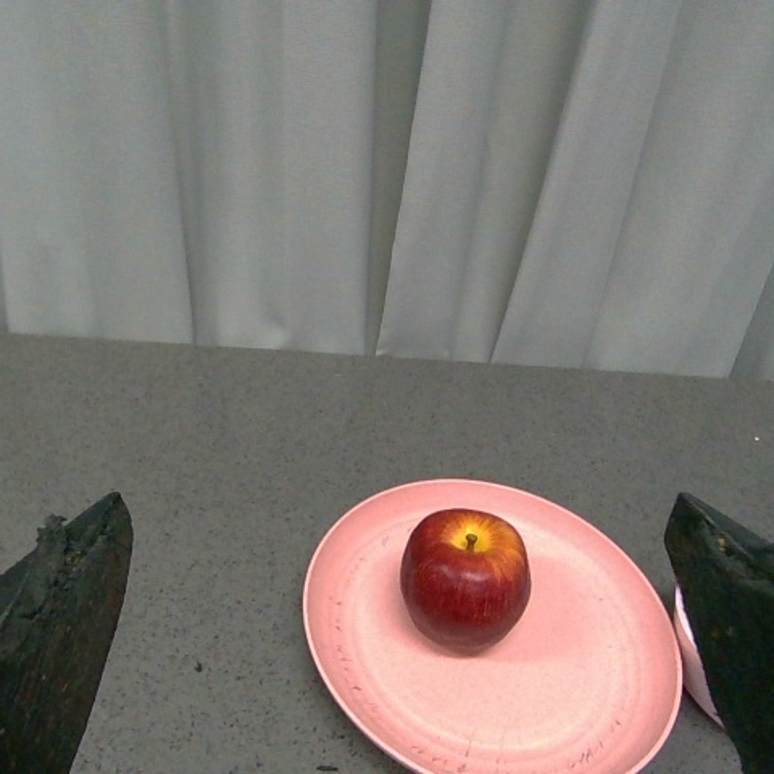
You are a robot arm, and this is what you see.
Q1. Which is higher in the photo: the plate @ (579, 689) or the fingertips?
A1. The fingertips

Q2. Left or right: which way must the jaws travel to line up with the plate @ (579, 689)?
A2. Right

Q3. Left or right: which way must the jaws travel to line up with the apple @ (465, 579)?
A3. Right

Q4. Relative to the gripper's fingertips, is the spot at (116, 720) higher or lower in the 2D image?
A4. Lower

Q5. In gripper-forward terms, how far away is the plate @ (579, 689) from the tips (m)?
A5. 0.162 m

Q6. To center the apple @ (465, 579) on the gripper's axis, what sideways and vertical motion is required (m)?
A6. 0.064 m right and 0.199 m down

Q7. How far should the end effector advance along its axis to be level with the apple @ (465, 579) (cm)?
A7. 17.9 cm

